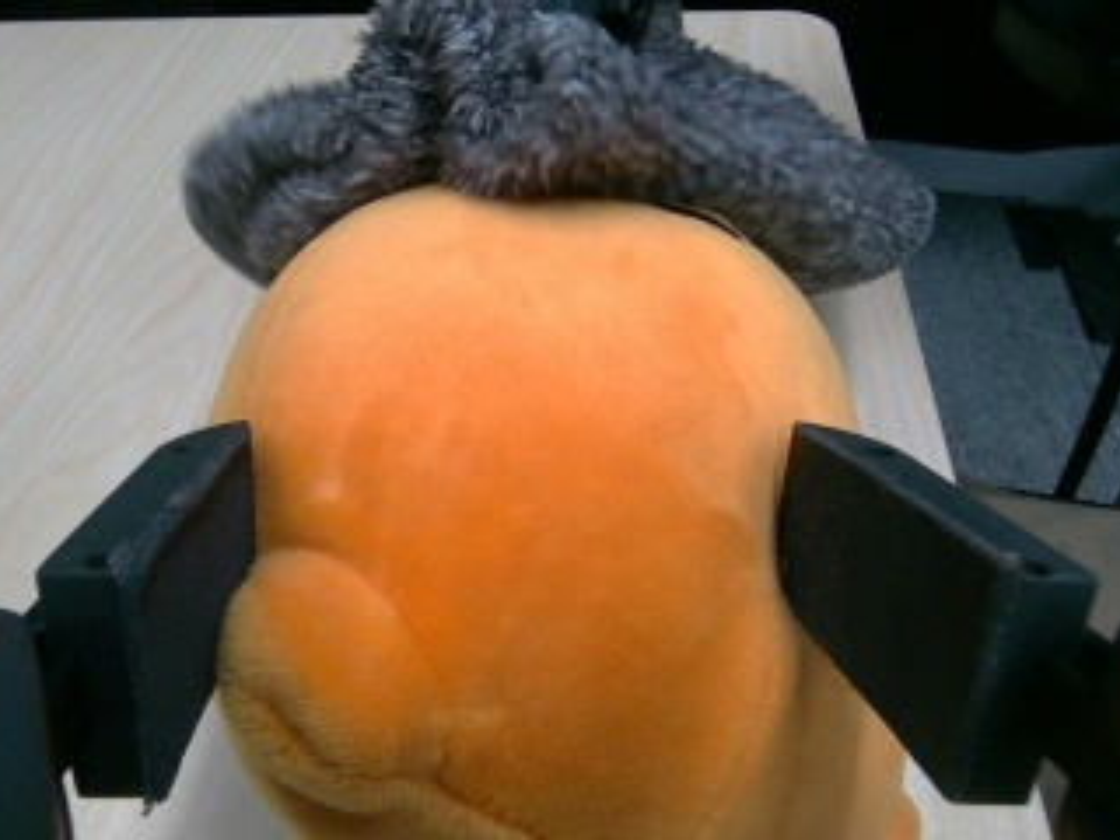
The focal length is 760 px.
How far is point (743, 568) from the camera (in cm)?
8.8
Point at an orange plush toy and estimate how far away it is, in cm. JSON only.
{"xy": [526, 666], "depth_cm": 8.3}
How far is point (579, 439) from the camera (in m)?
0.088
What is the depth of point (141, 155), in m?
0.353
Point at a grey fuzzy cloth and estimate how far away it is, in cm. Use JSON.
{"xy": [495, 103], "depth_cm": 10.8}
